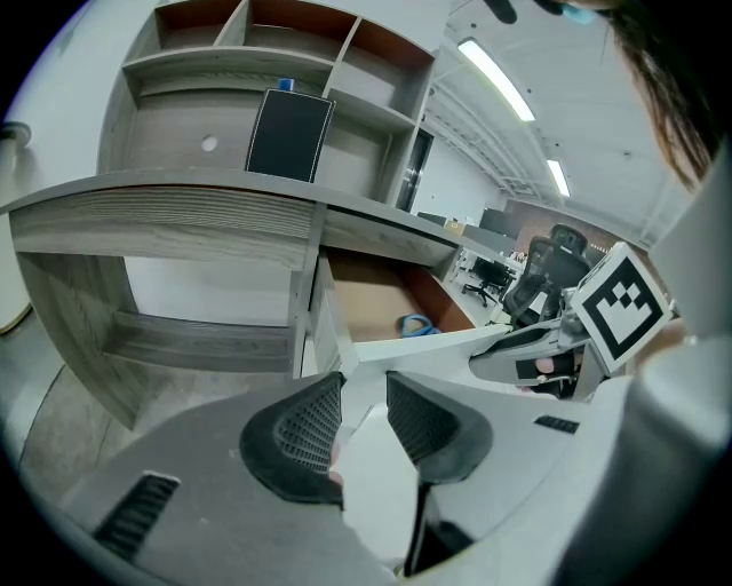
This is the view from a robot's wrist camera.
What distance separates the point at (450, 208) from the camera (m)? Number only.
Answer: 3.580
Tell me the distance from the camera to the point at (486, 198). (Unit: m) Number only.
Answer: 3.727
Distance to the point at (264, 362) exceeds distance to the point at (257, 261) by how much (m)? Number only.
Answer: 0.270
